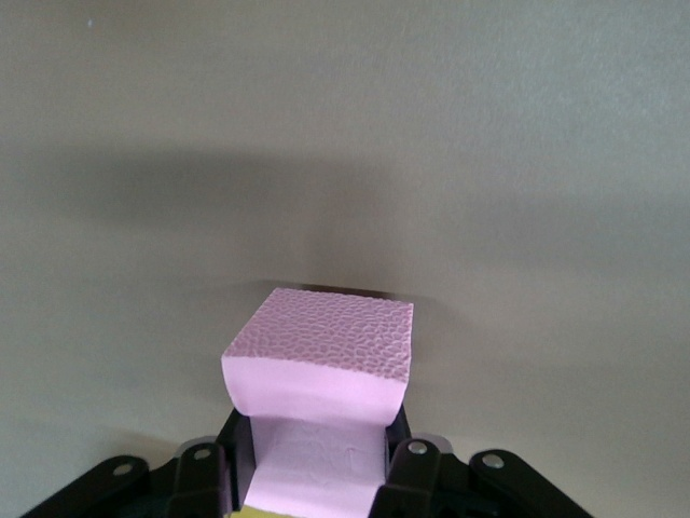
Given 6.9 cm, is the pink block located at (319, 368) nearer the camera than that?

No.

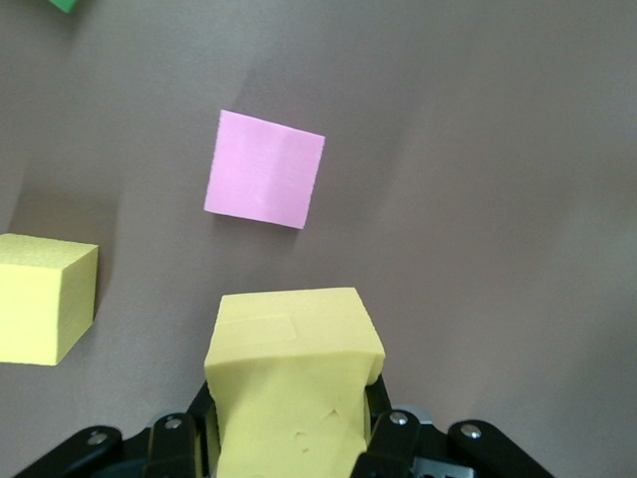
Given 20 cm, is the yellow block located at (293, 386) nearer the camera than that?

Yes.

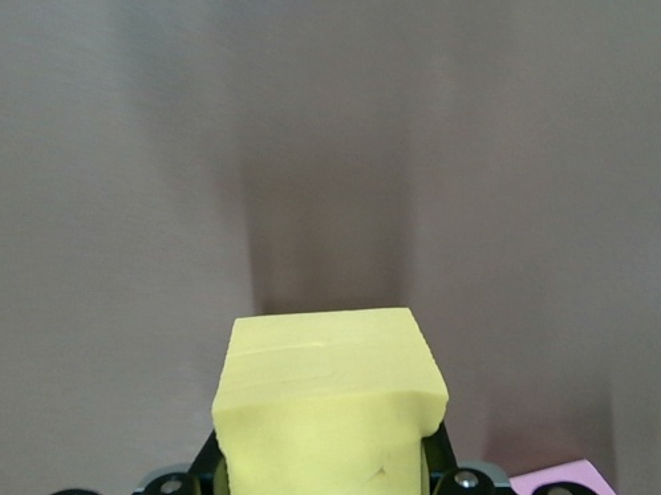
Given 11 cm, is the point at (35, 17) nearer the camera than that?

No.

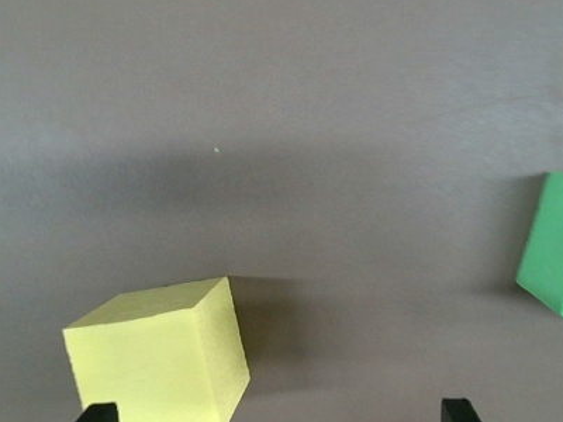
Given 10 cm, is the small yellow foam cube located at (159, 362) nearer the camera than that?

No.

